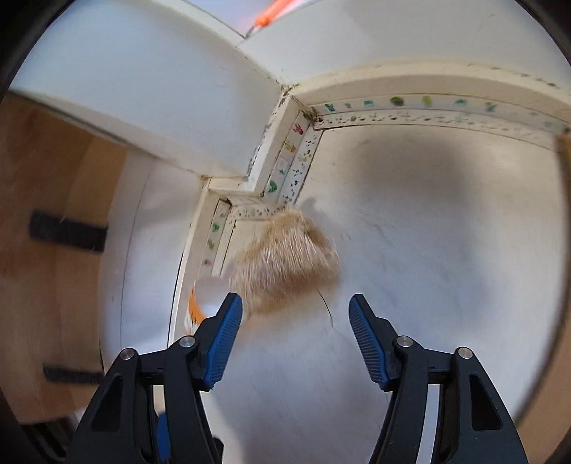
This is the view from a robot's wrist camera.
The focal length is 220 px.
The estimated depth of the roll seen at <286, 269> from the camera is 14 centimeters.
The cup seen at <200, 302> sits 18 centimeters from the camera.
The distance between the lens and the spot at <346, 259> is 16 centimeters.
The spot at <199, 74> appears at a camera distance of 12 centimeters.
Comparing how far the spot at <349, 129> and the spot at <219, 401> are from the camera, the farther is the spot at <219, 401>.
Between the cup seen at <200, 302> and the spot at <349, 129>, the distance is 21 centimeters.
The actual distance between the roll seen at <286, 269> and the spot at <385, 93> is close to 16 centimeters.
